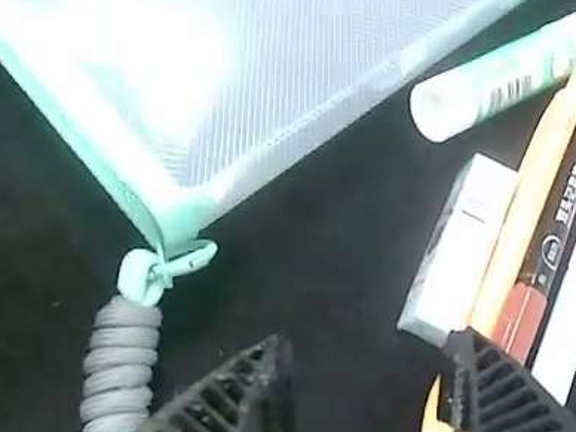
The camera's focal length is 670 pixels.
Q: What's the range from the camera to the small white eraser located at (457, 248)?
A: roughly 19.4cm
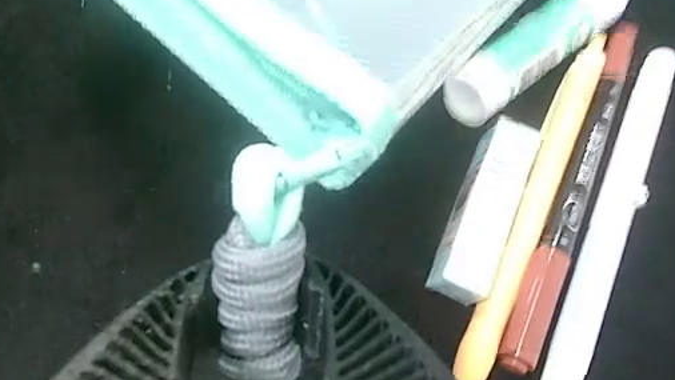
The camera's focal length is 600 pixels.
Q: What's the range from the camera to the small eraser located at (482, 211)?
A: roughly 19.5cm
